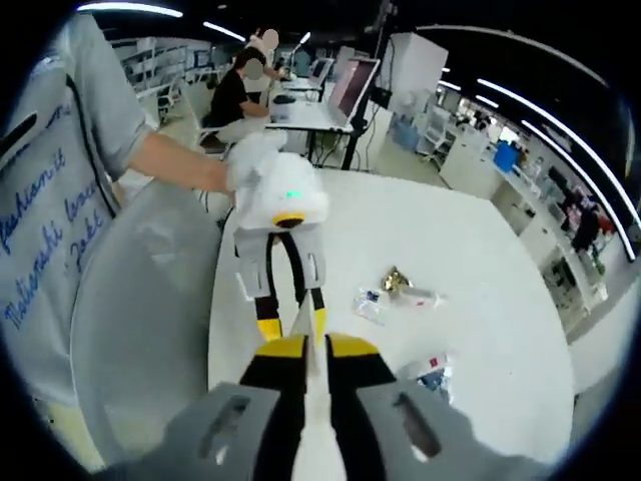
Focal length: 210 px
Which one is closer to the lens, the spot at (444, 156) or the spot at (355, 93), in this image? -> spot at (355, 93)
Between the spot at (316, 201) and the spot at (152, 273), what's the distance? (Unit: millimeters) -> 247
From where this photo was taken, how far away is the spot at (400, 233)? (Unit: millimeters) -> 488
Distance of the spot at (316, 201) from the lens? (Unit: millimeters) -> 144
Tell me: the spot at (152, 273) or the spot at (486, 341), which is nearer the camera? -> spot at (152, 273)
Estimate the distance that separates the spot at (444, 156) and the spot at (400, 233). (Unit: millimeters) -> 3173
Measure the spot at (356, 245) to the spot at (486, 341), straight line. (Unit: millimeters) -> 379
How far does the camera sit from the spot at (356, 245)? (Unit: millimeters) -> 435
